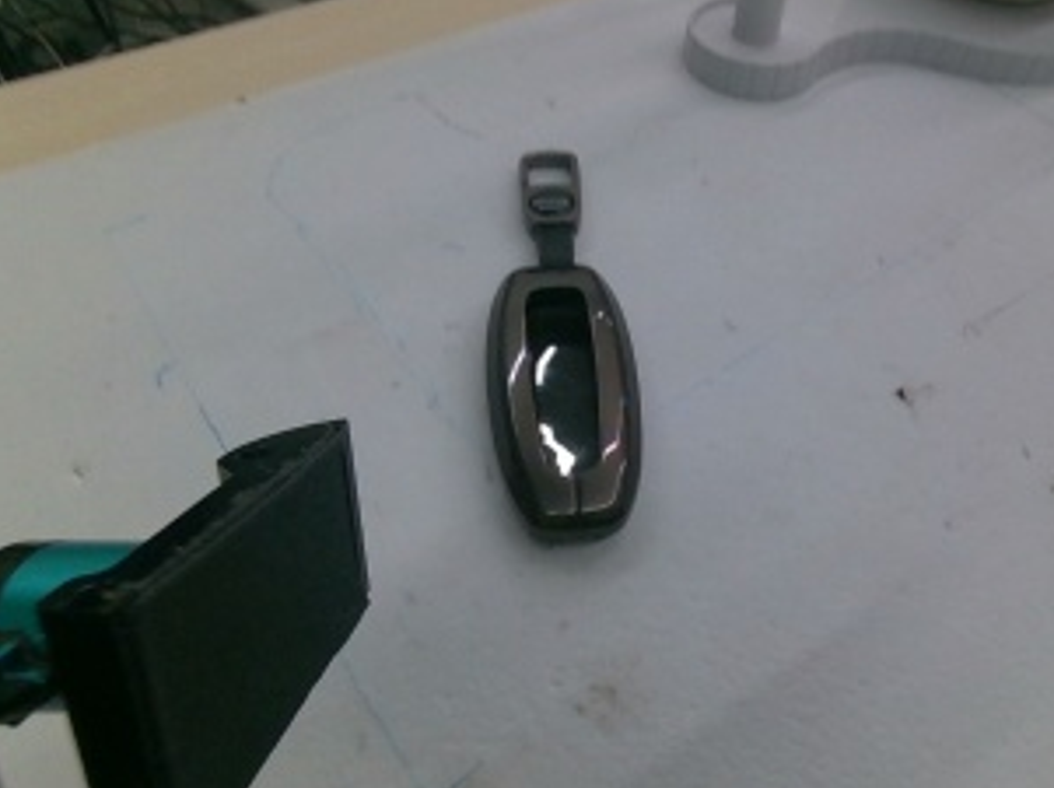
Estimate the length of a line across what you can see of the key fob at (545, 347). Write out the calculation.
Actual span ≈ 4.0 cm
Opposite edges: (487, 354), (629, 338)
Span in the image = √((629 - 487)² + (354 - 338)²) = 143 px
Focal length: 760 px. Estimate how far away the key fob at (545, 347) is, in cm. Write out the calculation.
Distance = focal length × actual span / span in the image = 760 × 4.0 / 143 = 21.3 cm
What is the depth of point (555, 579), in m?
0.189
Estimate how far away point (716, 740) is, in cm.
17.0
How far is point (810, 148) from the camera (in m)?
0.307
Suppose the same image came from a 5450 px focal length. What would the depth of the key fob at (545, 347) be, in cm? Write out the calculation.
Distance = focal length × actual span / span in the image = 5450 × 4.0 / 143 = 152.4 cm
